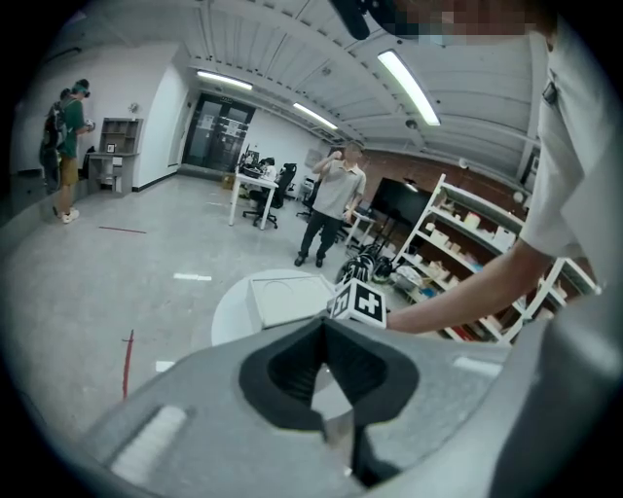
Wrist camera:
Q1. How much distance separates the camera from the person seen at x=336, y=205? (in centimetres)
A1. 157.4 centimetres

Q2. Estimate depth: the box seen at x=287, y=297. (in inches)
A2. 15.0 inches

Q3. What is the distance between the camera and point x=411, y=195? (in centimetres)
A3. 238.3 centimetres

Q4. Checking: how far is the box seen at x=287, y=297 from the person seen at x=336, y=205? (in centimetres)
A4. 136.5 centimetres

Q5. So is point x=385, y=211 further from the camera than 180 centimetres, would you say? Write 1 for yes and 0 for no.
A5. 1

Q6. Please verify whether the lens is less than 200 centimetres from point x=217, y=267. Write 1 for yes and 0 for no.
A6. 1

